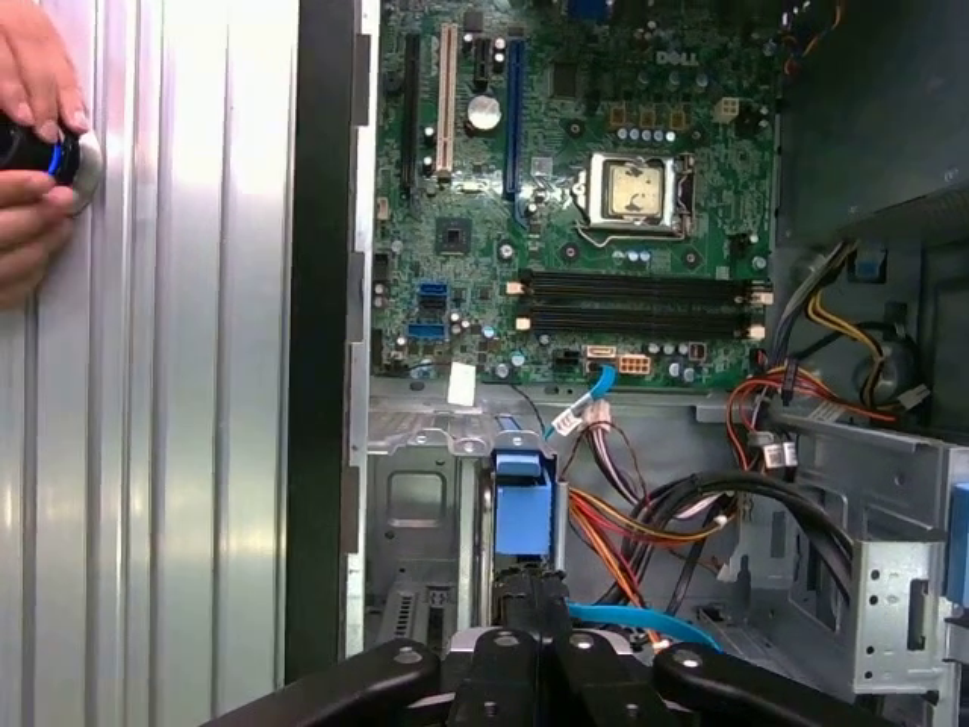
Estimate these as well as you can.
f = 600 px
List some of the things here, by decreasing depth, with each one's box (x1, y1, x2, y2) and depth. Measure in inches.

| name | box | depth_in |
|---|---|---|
| green computer motherboard | [372, 0, 778, 389] | 14.5 |
| black RAM slot | [521, 306, 751, 339] | 14.4 |
| black RAM slot | [521, 270, 752, 304] | 14.3 |
| silver coin cell battery | [466, 94, 501, 132] | 14.1 |
| black RAM slot | [400, 33, 421, 197] | 13.9 |
| open metal computer case | [339, 0, 969, 727] | 11.6 |
| black cable bundle | [597, 471, 854, 612] | 11.0 |
| blue plastic latch | [495, 473, 554, 556] | 9.1 |
| blue plastic latch | [946, 483, 969, 607] | 9.0 |
| blue plastic latch | [495, 451, 542, 479] | 8.8 |

